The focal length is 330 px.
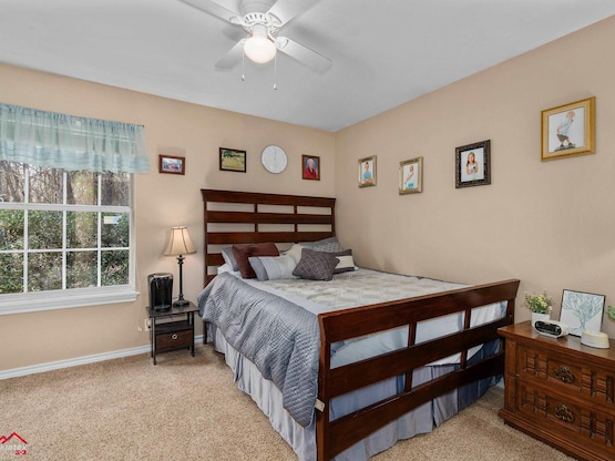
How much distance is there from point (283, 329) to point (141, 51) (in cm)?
232

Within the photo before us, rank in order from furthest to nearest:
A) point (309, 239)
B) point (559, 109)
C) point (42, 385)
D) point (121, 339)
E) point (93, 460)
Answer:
point (309, 239)
point (121, 339)
point (42, 385)
point (559, 109)
point (93, 460)

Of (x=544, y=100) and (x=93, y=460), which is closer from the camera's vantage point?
(x=93, y=460)

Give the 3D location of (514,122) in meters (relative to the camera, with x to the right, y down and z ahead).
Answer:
(1.64, -0.85, 2.48)

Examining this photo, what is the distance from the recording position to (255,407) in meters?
2.34

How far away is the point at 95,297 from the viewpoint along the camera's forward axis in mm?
3139

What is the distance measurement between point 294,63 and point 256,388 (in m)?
2.51

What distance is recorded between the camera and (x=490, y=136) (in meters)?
2.66

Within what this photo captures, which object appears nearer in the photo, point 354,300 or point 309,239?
point 354,300

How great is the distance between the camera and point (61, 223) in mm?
3140

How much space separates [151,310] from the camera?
10.4ft

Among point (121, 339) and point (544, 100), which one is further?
point (121, 339)

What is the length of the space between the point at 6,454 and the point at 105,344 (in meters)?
1.37

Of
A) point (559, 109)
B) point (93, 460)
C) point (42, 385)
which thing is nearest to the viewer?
point (93, 460)

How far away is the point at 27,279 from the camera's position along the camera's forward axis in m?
3.01

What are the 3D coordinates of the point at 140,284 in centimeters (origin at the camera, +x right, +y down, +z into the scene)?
(-167, 54, 339)

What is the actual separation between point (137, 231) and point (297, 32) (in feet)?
7.83

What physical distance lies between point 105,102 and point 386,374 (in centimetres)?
339

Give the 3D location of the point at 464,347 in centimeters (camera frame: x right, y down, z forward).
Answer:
(106, 78, 212)

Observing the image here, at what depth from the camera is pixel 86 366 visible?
309 cm

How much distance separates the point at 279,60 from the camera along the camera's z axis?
2630mm

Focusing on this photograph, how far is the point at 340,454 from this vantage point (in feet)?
5.42

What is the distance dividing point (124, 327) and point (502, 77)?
4.09 metres
